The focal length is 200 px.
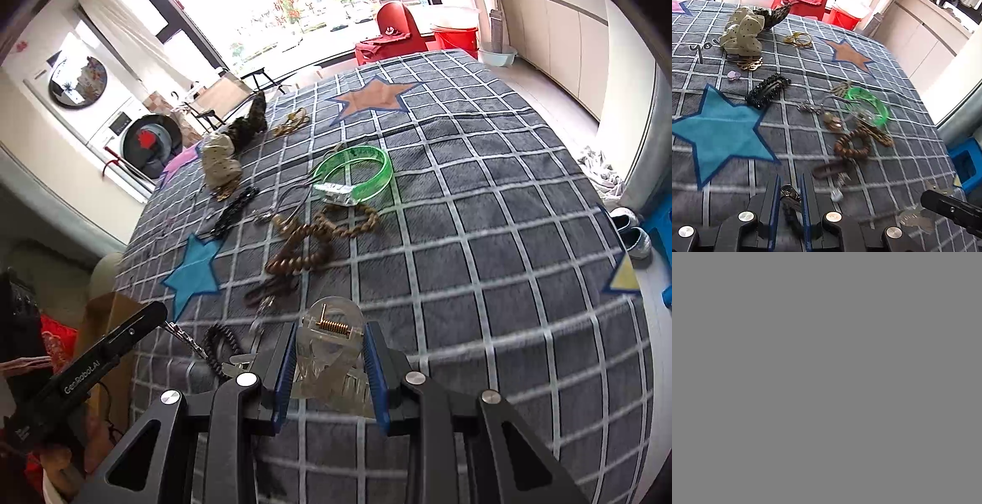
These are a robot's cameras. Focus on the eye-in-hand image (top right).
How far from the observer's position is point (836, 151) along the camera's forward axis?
0.233 metres

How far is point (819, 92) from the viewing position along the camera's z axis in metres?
0.294

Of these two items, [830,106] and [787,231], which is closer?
[787,231]

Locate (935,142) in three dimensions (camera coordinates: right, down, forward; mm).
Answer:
(238, 33, 379)

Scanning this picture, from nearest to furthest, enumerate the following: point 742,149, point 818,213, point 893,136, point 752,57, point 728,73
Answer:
1. point 818,213
2. point 742,149
3. point 728,73
4. point 752,57
5. point 893,136

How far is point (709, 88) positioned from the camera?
206 millimetres

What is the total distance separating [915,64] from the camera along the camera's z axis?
5.111 ft

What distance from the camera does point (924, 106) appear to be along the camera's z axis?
457mm

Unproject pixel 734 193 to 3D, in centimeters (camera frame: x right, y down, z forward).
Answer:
(-8.2, 6.2, 15.5)

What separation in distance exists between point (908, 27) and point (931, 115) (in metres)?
0.919

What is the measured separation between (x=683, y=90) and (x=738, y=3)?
5.799ft

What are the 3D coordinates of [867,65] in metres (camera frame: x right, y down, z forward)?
(0.098, -0.141, 0.438)

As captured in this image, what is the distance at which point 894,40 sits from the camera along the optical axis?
178.1 cm

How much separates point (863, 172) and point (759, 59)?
227 millimetres

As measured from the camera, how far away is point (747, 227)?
69 mm

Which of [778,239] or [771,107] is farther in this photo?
[771,107]

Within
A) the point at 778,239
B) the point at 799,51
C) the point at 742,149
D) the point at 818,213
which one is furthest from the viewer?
the point at 799,51

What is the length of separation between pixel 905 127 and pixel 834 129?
6.48 inches

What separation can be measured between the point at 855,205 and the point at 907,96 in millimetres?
328

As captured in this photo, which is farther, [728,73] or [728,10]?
[728,10]

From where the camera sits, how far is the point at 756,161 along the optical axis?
18.4 cm

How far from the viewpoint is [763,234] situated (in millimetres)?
70

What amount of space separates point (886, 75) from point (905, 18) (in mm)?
1649
